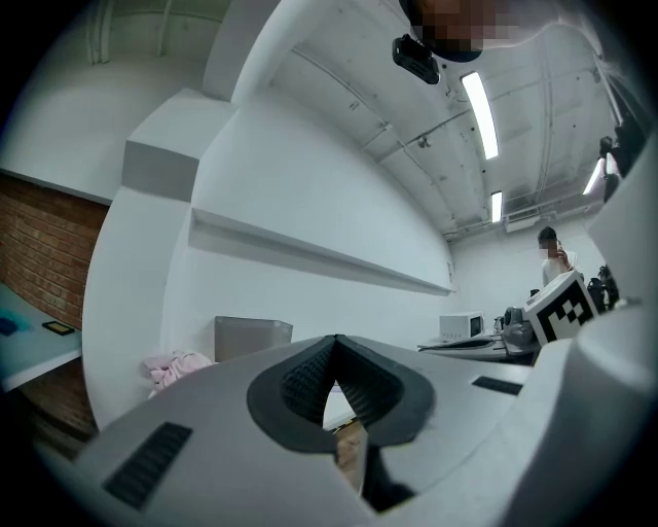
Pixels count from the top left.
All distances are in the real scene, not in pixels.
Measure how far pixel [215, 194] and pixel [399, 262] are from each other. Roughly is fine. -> roughly 1.71 meters
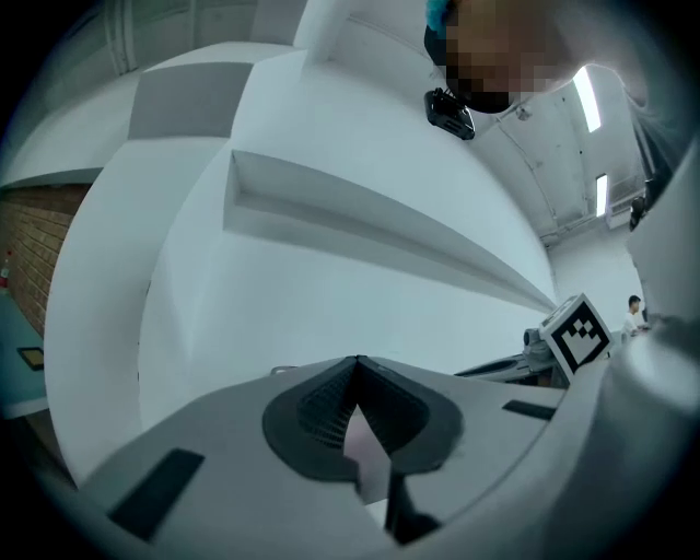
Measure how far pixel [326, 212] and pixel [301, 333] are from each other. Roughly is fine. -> roughly 0.39 meters
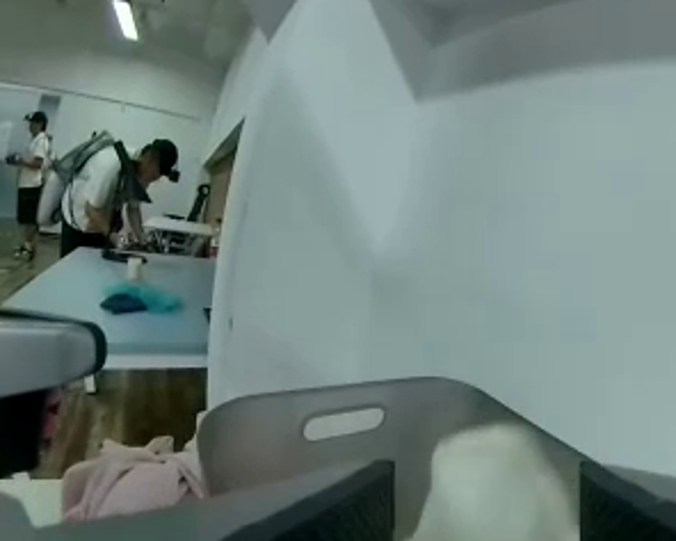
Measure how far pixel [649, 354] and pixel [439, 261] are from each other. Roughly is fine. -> roughly 0.26 meters
